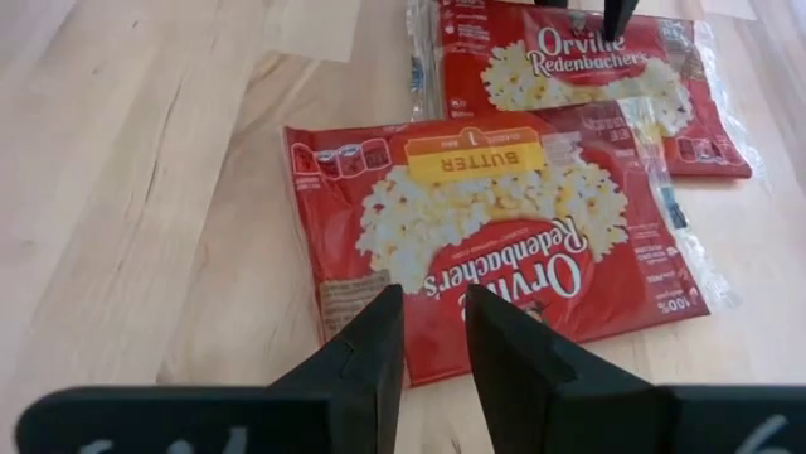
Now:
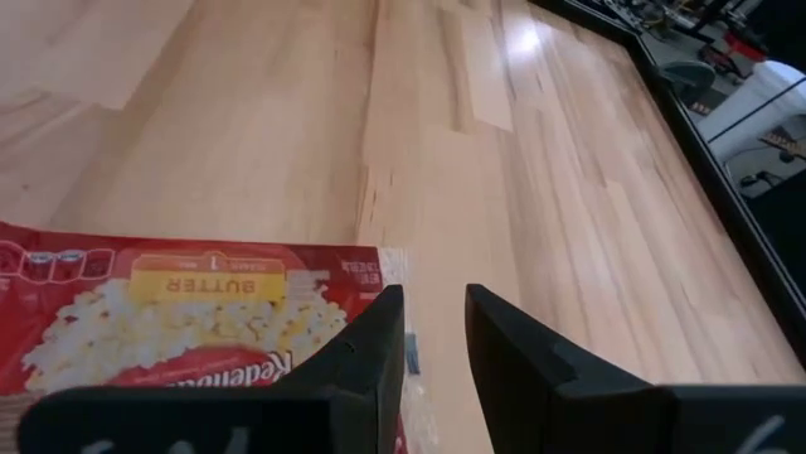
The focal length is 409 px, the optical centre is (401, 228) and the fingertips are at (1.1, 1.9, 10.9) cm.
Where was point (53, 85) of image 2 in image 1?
[282, 46]
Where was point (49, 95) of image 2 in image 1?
[284, 58]
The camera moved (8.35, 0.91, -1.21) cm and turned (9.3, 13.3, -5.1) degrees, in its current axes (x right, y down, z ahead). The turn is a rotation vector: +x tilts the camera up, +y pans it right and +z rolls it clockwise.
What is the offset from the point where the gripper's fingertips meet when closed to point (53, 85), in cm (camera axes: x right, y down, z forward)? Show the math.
Match in image 1: (282, 46)
Lens distortion: small
Without the rotation = (282, 46) rotated by (-9.3, -13.3, 5.1) degrees = (196, 94)
Disparity in x = 196 - 53 = 143 px
Pixels from centre = 196 - 401 = -205 px
Depth = (focal length * move right - pixels from centre * move ahead) / disparity = (409 * 8.35 - (-205) * (-1.21)) / 143 = (3415.15 - 248.05) / 143 = 3167.1 / 143 = 22.1 cm
Right of the camera ≈ -19.0 cm
Down from the camera ≈ -7.9 cm
From the fingertips = (right, down, depth) - fingertips = (-19.0, -7.9, 22.1) - (1.1, 1.9, 10.9) = (-20.1, -9.8, 11.2) cm
Between the fingers? no
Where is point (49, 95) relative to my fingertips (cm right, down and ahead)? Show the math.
Match in image 1: (284, 58)
Lens distortion: small
Without the rotation = (284, 58) rotated by (-9.3, -13.3, 5.1) degrees = (196, 106)
Disparity in x = 196 - 49 = 147 px
Pixels from centre = 196 - 401 = -205 px
Depth = (focal length * move right - pixels from centre * move ahead) / disparity = (409 * 8.35 - (-205) * (-1.21)) / 147 = (3415.15 - 248.05) / 147 = 3167.1 / 147 = 21.5 cm
Right of the camera ≈ -18.7 cm
Down from the camera ≈ -7.2 cm
From the fingertips = (right, down, depth) - fingertips = (-18.7, -7.2, 21.5) - (1.1, 1.9, 10.9) = (-19.8, -9.1, 10.6) cm
Between the fingers? no
